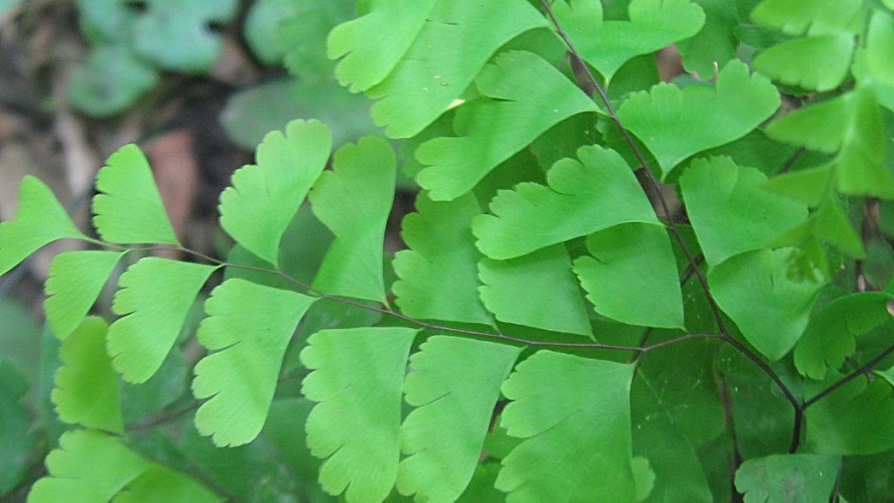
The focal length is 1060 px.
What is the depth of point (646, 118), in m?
0.106
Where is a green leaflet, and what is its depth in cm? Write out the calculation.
Location: (500, 123)
Edges: (423, 187), (558, 72)
Apparent size = sqrt((558 - 423)^2 + (187 - 72)^2) = 177 px
Real size ≈ 1.8 cm
Depth = focal length * real size / apparent size = 1060 * 1.8 / 177 = 10.8 cm
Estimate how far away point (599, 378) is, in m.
0.106
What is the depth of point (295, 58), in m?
0.140
